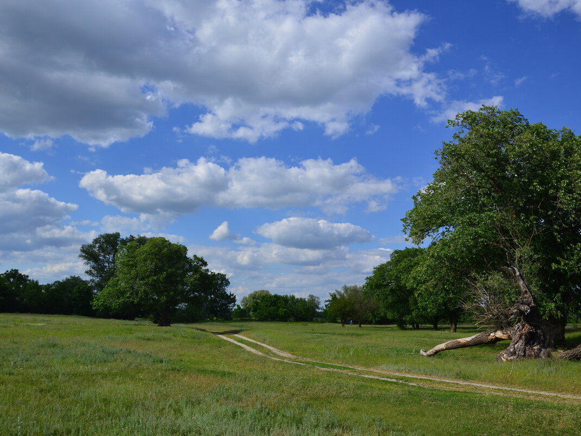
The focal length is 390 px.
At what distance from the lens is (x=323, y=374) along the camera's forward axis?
17156 millimetres

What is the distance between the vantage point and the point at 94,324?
45035mm

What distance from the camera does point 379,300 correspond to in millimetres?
62705

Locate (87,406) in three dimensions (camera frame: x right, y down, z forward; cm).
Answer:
(-535, 496, 1002)

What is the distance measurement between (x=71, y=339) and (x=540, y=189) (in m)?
31.2

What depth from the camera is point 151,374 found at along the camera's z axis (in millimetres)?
14976

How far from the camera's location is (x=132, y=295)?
2012 inches

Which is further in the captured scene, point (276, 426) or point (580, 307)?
point (580, 307)

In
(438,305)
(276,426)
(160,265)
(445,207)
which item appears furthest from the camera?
(160,265)

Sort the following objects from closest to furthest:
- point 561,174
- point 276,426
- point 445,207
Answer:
point 276,426
point 561,174
point 445,207

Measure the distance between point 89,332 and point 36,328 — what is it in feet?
16.9

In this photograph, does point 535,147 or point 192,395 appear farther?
point 535,147

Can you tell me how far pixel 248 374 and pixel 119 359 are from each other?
22.8 ft

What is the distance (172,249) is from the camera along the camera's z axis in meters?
54.7

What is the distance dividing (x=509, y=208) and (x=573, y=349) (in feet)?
27.0

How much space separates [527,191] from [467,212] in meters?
3.53

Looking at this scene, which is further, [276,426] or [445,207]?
[445,207]

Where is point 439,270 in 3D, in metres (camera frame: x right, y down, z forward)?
(10.03, 3.55, 26.15)

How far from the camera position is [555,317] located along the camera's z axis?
2518cm

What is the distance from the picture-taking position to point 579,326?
175 ft

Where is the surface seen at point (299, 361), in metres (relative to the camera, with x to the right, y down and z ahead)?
(0.53, 8.58, 23.07)

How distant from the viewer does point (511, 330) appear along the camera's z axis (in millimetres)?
22969

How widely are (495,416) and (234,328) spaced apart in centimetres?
5733
